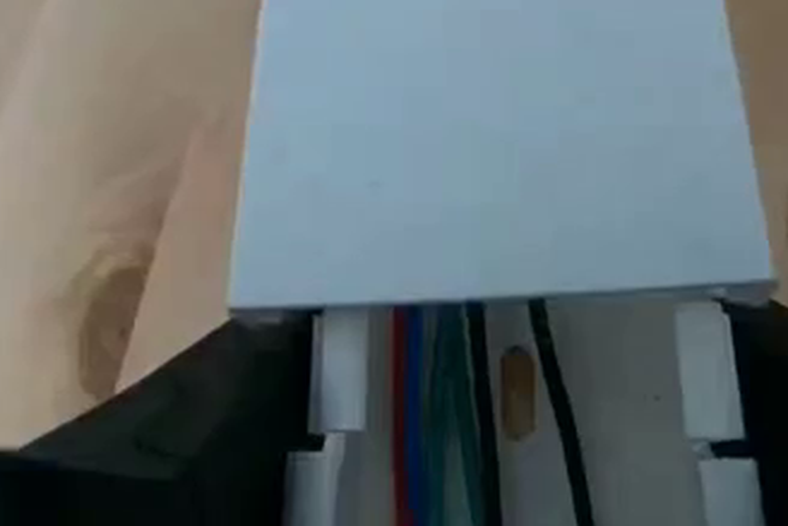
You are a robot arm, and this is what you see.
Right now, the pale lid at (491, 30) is 0.04 metres from the gripper tips.
